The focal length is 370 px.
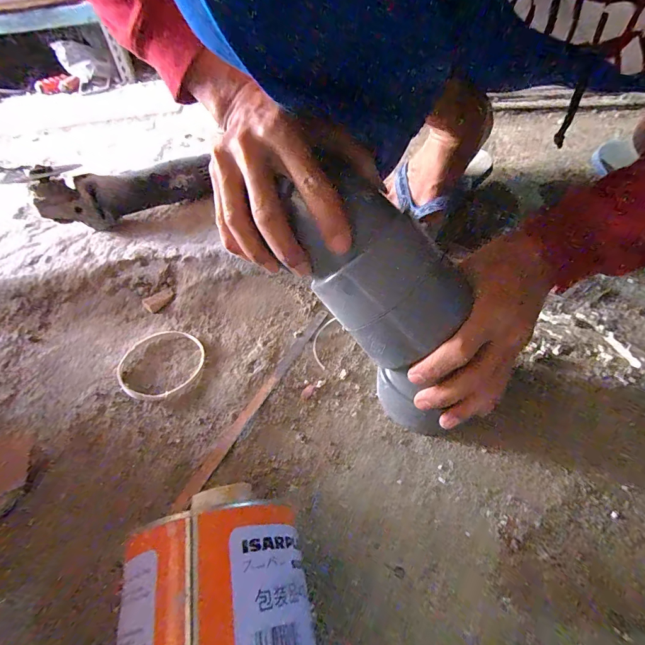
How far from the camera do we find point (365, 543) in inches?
10.53

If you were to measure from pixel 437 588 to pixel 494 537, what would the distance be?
0.183ft

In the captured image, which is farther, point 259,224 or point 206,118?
point 206,118

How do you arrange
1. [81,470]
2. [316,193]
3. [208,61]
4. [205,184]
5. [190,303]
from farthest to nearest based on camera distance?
1. [205,184]
2. [190,303]
3. [81,470]
4. [208,61]
5. [316,193]

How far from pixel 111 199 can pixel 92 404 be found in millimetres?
288

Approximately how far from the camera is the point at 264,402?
1.154ft

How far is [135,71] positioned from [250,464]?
4.287ft

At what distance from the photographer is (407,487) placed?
29.3cm

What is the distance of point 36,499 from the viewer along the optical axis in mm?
300

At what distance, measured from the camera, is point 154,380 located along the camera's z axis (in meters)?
0.387

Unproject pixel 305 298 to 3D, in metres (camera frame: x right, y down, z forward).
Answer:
(-0.021, -0.030, 0.450)

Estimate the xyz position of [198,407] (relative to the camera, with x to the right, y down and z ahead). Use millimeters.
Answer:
(-121, 83, 358)

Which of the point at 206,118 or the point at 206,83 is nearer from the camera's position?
the point at 206,83

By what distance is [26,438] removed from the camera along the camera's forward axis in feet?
1.140

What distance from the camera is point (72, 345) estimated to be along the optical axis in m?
0.431

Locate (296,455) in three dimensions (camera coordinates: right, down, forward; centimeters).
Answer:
(-2.3, 11.5, 31.6)

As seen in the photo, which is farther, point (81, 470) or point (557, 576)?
point (81, 470)

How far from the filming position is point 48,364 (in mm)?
416

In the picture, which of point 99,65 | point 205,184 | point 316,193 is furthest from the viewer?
point 99,65

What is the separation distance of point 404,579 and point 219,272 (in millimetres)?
378

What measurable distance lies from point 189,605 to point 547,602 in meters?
0.228

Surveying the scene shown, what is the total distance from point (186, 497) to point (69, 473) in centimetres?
11.2

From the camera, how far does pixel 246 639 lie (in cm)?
16.2
